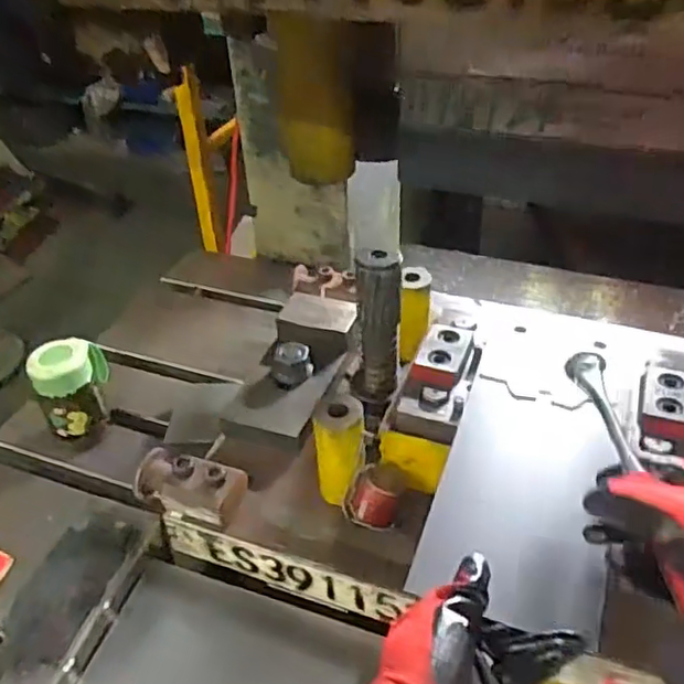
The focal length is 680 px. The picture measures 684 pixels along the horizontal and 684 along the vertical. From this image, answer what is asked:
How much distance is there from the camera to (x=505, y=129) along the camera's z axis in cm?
38.0

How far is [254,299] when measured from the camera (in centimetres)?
105.8

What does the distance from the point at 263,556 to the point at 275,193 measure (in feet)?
2.210

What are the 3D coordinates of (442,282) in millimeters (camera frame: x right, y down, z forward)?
(204, -119, 1375)

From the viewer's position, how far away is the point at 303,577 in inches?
21.97

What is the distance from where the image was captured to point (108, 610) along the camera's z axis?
52.5 cm

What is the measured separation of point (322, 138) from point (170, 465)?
0.319 metres

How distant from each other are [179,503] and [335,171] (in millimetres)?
321

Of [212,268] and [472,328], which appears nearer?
[472,328]

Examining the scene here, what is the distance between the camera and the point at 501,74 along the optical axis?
36.2 cm

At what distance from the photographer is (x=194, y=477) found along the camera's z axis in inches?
22.19

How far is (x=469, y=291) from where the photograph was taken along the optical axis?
1345mm

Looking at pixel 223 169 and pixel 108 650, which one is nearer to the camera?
pixel 108 650

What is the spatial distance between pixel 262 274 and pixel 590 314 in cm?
64.4

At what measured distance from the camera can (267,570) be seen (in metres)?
0.569

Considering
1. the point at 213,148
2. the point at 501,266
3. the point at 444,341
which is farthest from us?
the point at 501,266

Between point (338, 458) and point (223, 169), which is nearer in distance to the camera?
point (338, 458)

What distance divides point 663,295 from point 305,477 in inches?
42.46

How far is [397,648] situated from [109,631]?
261mm

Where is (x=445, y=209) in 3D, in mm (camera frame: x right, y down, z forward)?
(291, -375, 1919)

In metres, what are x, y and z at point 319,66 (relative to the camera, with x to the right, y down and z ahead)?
(-0.012, -0.148, 0.366)

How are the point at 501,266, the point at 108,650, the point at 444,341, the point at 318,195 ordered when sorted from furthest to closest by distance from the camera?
the point at 501,266, the point at 318,195, the point at 444,341, the point at 108,650

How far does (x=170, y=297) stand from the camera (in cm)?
106.1
